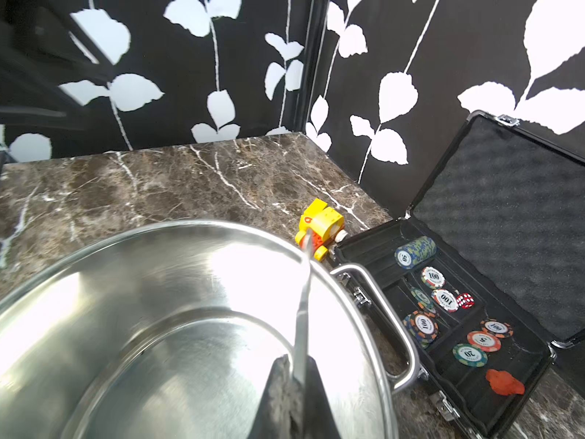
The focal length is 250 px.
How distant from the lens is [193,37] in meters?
0.563

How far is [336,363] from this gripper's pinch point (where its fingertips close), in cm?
14.7

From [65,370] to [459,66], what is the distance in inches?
25.41

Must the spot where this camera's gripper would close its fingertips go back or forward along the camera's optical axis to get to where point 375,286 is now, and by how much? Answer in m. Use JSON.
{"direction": "forward", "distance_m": 0.116}

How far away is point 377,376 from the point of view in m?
0.168

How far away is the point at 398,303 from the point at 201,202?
0.407 m

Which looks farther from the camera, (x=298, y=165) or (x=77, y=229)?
(x=298, y=165)

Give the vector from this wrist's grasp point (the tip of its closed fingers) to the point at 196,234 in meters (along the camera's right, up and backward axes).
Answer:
(-0.093, 0.039, -0.144)

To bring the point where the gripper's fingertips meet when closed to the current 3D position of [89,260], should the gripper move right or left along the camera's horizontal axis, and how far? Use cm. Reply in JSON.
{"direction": "left", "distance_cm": 16.3}

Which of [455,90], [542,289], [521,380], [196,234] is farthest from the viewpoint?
[455,90]

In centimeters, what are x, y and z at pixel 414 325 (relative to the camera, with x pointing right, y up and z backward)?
(17.8, -14.4, -35.6)

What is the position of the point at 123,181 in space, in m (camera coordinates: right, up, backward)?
(-0.349, 0.073, -0.507)

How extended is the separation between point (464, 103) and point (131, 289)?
559mm

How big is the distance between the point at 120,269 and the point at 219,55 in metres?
0.573

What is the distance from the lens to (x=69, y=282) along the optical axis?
7.42 inches

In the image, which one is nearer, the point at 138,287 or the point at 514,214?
the point at 138,287

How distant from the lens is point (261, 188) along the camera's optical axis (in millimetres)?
567

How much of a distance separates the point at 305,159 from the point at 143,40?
0.434 metres

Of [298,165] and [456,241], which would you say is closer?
[456,241]

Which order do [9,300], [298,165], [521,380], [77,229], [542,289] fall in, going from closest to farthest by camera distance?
[9,300] < [521,380] < [542,289] < [77,229] < [298,165]

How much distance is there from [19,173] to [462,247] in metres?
0.847

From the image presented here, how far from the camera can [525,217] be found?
0.371 meters

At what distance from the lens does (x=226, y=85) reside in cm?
65.8

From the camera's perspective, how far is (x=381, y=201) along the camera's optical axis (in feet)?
2.082

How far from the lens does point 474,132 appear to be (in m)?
0.409

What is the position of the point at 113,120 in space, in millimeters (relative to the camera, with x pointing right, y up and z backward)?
(-420, 215, -578)

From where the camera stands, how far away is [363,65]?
1.944 ft
